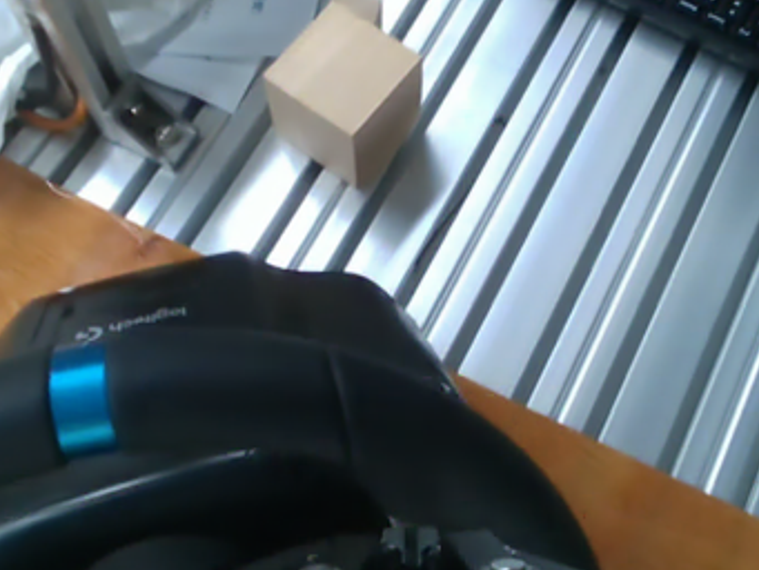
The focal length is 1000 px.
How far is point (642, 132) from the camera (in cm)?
58.3
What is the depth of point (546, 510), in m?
0.288
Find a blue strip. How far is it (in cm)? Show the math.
Pixel: (79, 364)
Edge pixels: (72, 348), (88, 455)
Span in pixels = sqrt((88 - 72)**2 + (455 - 348)**2) = 108 px
Actual span ~ 2.6 cm
Depth = focal length * actual span / span in pixels = 1000 * 2.6 / 108 = 24.1 cm
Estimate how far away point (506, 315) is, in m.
0.537
